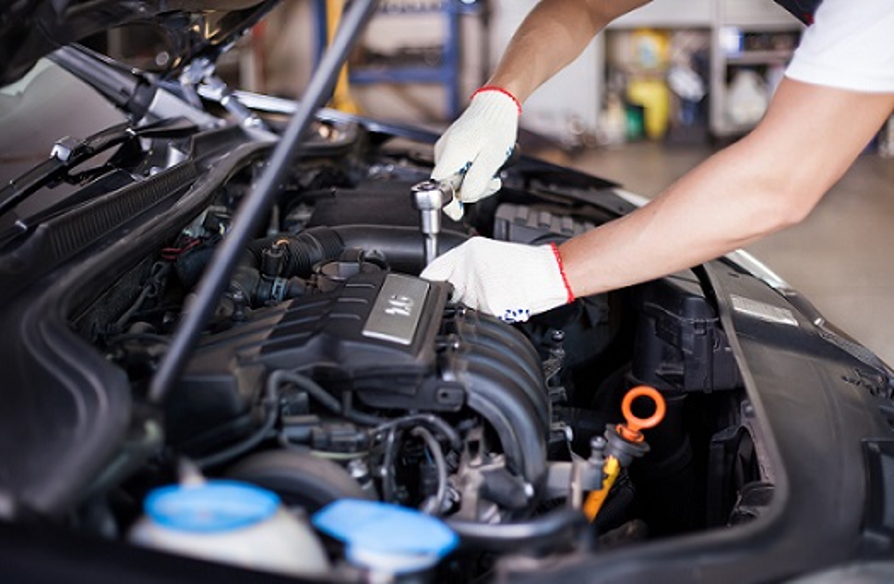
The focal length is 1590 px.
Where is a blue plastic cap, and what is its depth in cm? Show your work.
Position in the image: (385, 533)
Edges: (312, 518), (455, 547)
Span in the image = sqrt((455 - 312)^2 + (547 - 518)^2) = 146 px
Real span ≈ 12.0 cm
Distance from the camera = focal length * real span / span in the image = 1590 * 12.0 / 146 = 130.7 cm
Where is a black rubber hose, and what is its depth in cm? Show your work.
Position in the image: (353, 237)
Edges: (249, 252), (467, 239)
Span in the image = sqrt((467 - 249)^2 + (252 - 239)^2) = 218 px
Real span ≈ 28.2 cm
Distance from the camera = focal length * real span / span in the image = 1590 * 28.2 / 218 = 205.7 cm
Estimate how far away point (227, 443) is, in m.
1.479
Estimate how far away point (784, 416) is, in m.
1.590
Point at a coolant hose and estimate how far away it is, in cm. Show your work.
Position in the image: (523, 532)
Edges: (460, 537), (586, 526)
Span in the image = sqrt((586 - 460)^2 + (537 - 526)^2) = 126 px
Real span ≈ 10.8 cm
Distance from the camera = focal length * real span / span in the image = 1590 * 10.8 / 126 = 136.3 cm
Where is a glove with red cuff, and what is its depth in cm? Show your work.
Position in the image: (504, 278)
Edges: (426, 268), (569, 286)
Span in the image = sqrt((569 - 426)^2 + (286 - 268)^2) = 144 px
Real span ≈ 16.6 cm
Distance from the camera = focal length * real span / span in the image = 1590 * 16.6 / 144 = 183.3 cm
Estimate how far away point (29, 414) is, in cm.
136.4
